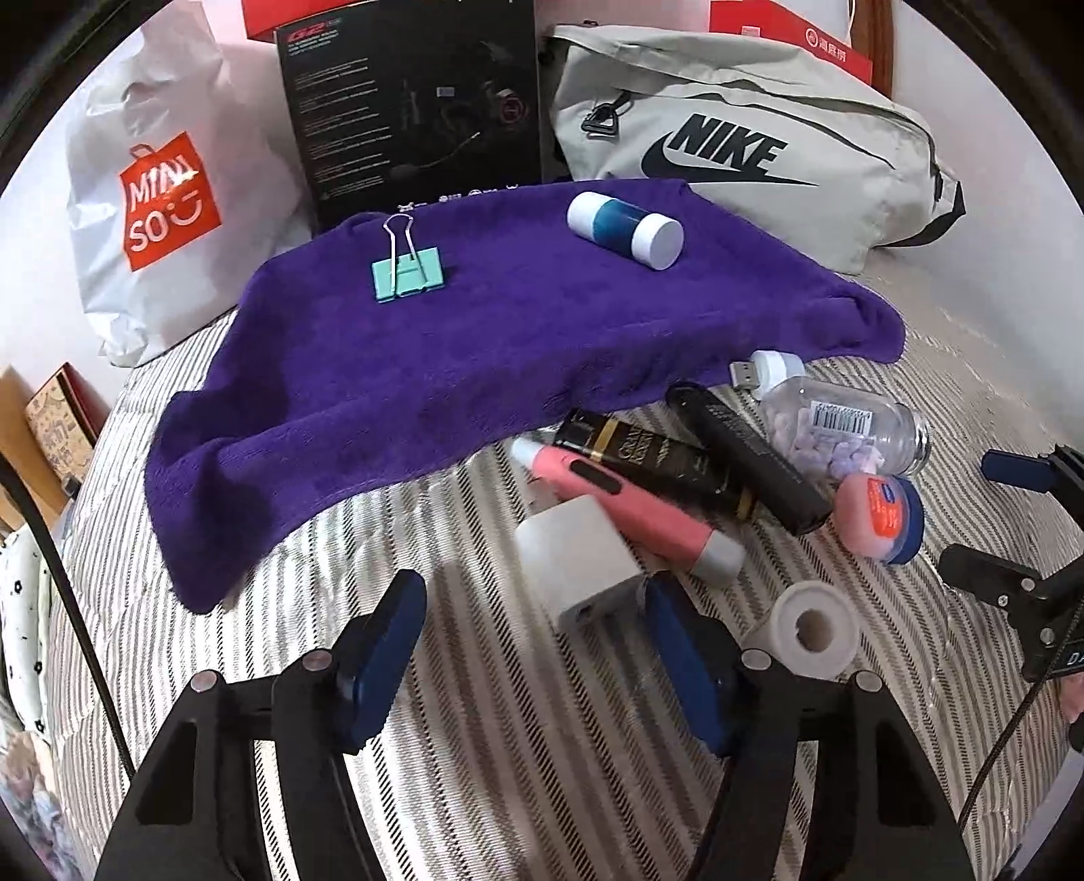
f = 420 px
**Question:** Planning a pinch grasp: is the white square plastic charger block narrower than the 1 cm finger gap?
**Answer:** No

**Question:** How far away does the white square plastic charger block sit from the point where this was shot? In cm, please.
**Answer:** Around 10.4 cm

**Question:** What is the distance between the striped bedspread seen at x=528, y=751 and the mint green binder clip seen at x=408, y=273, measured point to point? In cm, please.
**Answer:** Around 24.6 cm

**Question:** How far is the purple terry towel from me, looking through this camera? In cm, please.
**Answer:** Around 18.2 cm

